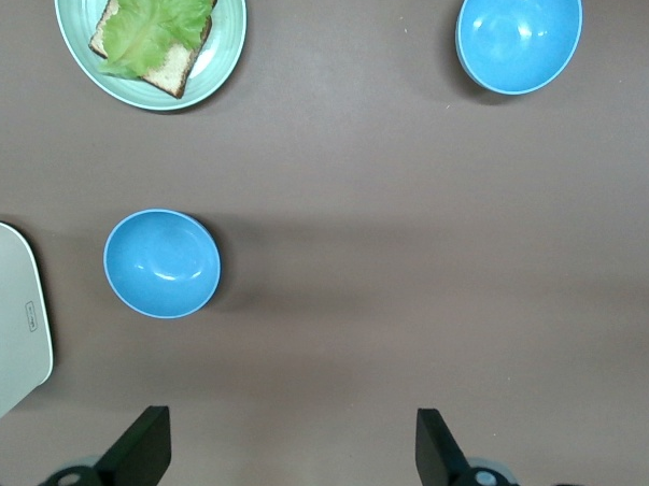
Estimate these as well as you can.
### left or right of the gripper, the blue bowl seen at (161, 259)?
left

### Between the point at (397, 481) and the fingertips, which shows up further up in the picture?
the fingertips

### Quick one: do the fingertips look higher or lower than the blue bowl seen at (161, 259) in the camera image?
lower

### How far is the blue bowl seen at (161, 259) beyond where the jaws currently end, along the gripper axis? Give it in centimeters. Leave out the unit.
38.1

